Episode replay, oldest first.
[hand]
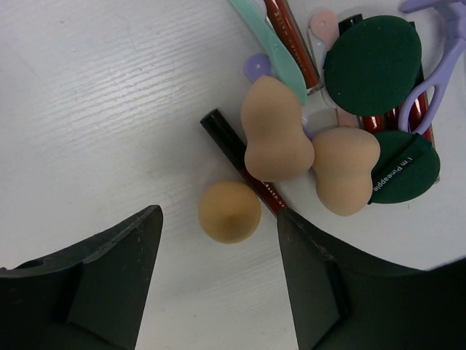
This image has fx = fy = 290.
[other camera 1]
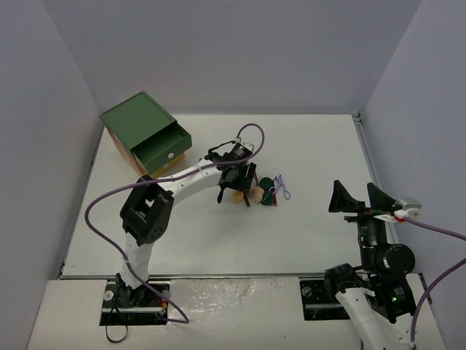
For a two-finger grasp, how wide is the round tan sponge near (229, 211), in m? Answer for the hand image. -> 0.039 m
